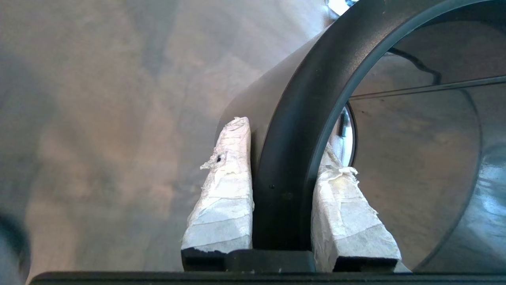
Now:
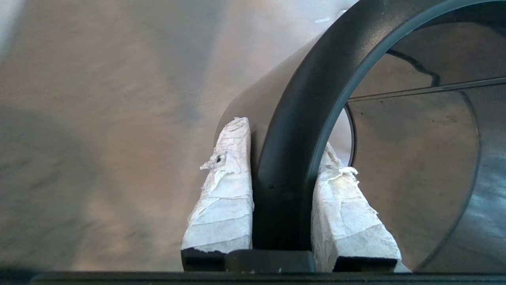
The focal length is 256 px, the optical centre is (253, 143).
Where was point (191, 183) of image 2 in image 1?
[163, 131]
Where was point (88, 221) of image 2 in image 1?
[48, 157]
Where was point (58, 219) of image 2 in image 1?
[13, 152]
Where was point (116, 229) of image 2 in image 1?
[80, 169]
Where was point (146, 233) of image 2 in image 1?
[113, 176]
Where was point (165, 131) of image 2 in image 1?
[135, 73]
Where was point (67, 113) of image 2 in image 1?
[21, 37]
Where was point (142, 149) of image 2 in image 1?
[109, 89]
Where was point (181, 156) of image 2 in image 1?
[152, 101]
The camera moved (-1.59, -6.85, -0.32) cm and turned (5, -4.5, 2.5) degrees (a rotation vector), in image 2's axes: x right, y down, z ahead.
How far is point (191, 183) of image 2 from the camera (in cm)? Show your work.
Same point in image 1: (163, 131)
Lens distortion: small
With the camera's turn undone = (163, 131) rotated by (-5, 4.5, -2.5) degrees = (185, 157)
Shift in y = 157 - 183 = -26 px
Pixels from centre = 157 - 143 = 14 px
Depth = (focal length × move down - pixels from centre × move ahead) / shift = (256 × (-6.85) - 14 × (-0.32)) / (-26) = (-1753.6 - (-4.48)) / (-26) = -1749.12 / (-26) = 67.3 cm
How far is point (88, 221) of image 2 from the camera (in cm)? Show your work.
Same point in image 1: (48, 157)
Lens distortion: small
With the camera's turn undone = (48, 157) rotated by (-5, 4.5, -2.5) degrees = (79, 186)
Shift in y = 186 - 221 = -35 px
Pixels from centre = 186 - 143 = 43 px
Depth = (focal length × move down - pixels from centre × move ahead) / shift = (256 × (-6.85) - 43 × (-0.32)) / (-35) = (-1753.6 - (-13.76)) / (-35) = -1739.84 / (-35) = 49.7 cm
